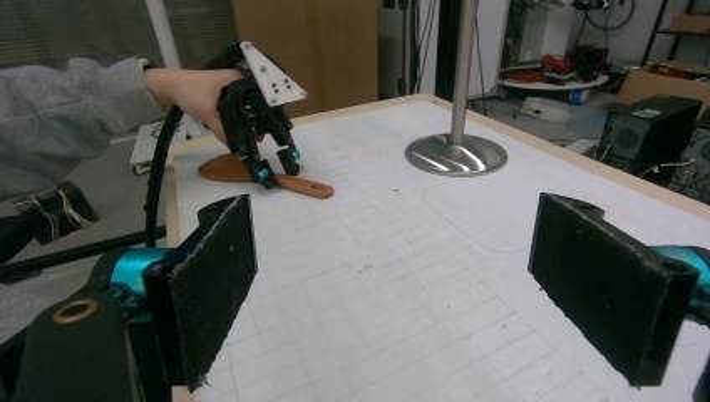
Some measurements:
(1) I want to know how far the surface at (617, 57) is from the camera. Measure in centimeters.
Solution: 318.8 centimeters
